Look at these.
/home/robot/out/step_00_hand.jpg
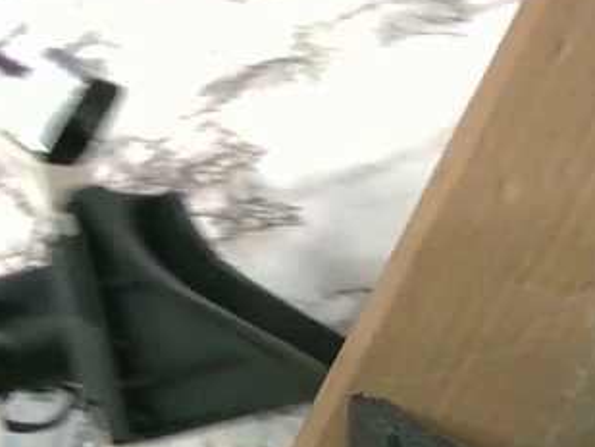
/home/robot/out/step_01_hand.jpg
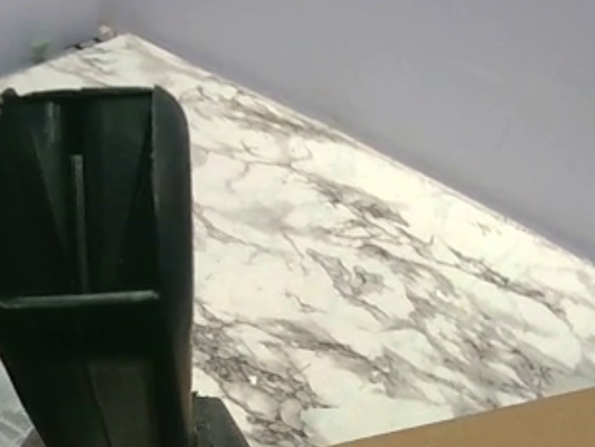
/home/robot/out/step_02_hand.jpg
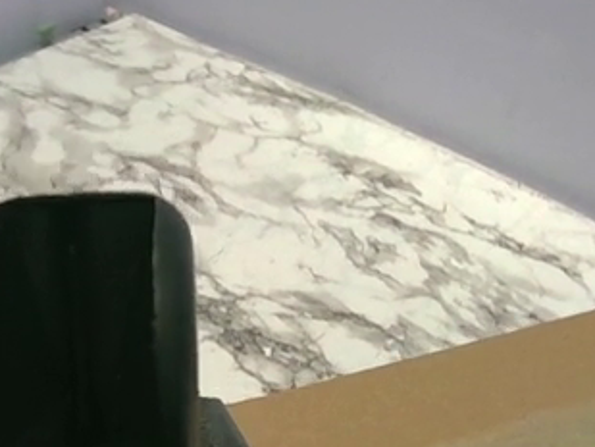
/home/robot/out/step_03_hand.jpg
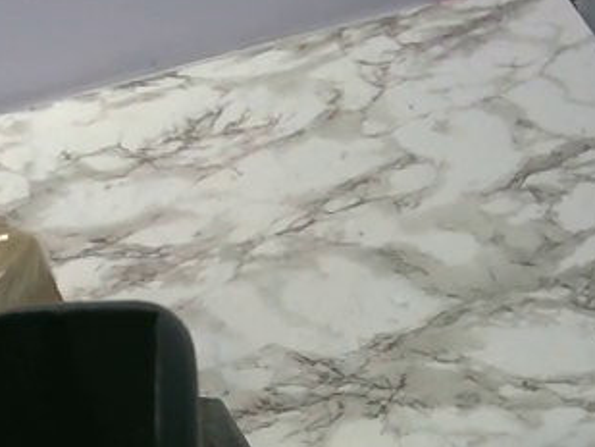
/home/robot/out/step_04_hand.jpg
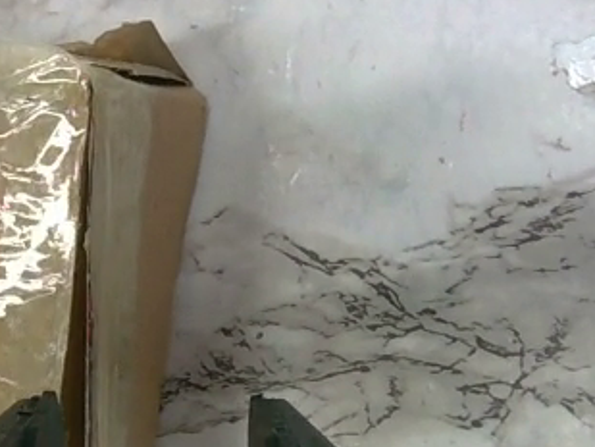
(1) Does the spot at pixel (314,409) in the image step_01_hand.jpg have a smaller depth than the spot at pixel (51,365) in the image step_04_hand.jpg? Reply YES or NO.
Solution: NO
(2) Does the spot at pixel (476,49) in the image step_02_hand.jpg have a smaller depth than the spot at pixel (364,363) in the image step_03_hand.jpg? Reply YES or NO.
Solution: NO
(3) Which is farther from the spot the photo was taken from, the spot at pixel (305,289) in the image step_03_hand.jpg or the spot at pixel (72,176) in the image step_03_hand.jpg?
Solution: The spot at pixel (72,176) in the image step_03_hand.jpg
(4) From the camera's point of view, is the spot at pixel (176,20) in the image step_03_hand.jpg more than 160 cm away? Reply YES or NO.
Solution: NO
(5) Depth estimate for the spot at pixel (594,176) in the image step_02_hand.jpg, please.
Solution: 67.7 cm
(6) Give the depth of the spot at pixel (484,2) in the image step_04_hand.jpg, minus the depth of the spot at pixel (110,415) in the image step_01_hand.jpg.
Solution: 12.1 cm
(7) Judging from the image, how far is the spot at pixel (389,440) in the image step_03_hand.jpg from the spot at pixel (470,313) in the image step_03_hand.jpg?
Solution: 10.7 cm
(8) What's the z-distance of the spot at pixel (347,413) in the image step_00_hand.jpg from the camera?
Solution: 14.9 cm
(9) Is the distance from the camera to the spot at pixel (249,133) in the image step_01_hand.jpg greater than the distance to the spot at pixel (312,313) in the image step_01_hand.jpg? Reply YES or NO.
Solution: YES
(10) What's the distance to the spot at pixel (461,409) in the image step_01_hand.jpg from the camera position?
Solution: 51.8 cm
